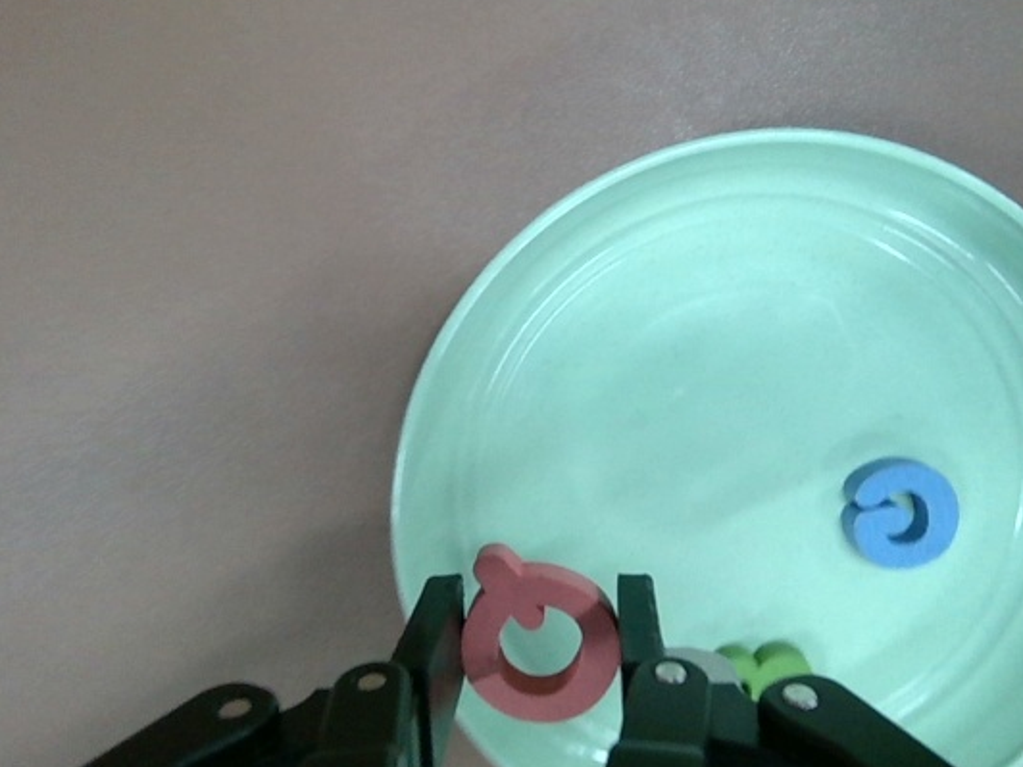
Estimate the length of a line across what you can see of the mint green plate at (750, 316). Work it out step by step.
Real span ≈ 14.5 cm
Edge pixels: (729, 641), (882, 143)
Span in the image = √((882 − 729)² + (641 − 143)²) = 521 px
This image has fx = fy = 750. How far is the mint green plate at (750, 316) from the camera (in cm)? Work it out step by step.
Depth = focal length × real span ÷ span in the image = 750 × 14.5 ÷ 521 = 20.9 cm
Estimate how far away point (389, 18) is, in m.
0.20
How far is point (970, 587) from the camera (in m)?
0.22
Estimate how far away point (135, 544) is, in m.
0.21
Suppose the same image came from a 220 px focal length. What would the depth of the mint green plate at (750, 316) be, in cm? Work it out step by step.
Depth = focal length × real span ÷ span in the image = 220 × 14.5 ÷ 521 = 6.1 cm
